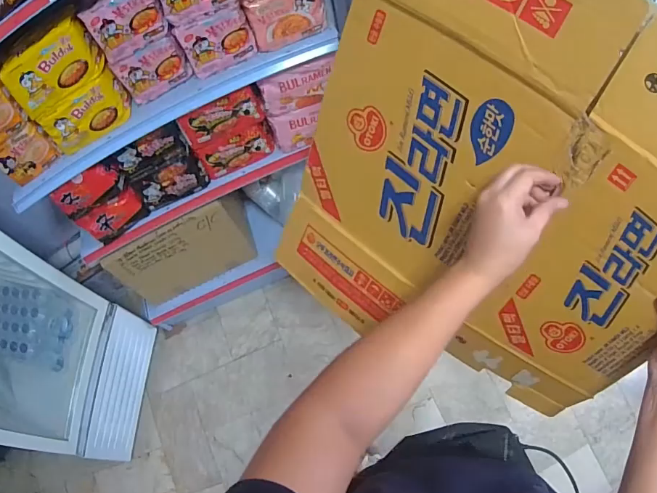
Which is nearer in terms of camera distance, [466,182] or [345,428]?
[345,428]

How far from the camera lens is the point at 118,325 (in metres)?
1.442

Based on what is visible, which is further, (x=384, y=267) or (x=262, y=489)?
(x=384, y=267)

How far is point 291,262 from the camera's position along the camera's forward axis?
0.784 metres

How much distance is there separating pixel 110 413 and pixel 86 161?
892 mm

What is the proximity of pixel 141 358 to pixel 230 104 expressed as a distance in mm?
1034

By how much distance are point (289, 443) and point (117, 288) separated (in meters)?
1.680

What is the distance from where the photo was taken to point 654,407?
396 millimetres

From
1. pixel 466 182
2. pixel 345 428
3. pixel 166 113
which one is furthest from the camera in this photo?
pixel 166 113

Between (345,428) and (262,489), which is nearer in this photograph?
(262,489)

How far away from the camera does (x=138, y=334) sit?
5.033 ft

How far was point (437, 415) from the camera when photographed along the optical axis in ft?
4.462

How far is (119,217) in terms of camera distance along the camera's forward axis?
3.785ft

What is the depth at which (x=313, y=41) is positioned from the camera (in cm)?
93.6

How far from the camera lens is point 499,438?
0.546 meters

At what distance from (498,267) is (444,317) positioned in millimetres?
72

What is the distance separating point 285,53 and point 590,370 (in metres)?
0.872

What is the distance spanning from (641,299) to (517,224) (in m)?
0.213

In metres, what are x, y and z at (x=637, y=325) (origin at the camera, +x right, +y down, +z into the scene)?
(0.384, 0.096, 0.458)

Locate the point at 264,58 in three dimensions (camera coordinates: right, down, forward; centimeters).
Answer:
(-15.7, -42.1, 94.0)

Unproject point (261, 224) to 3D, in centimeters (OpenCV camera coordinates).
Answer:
(-25.1, -8.3, 164.6)

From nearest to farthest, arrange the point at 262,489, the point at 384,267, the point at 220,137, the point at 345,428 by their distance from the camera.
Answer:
the point at 262,489, the point at 345,428, the point at 384,267, the point at 220,137

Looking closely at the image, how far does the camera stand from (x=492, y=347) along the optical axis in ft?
2.131
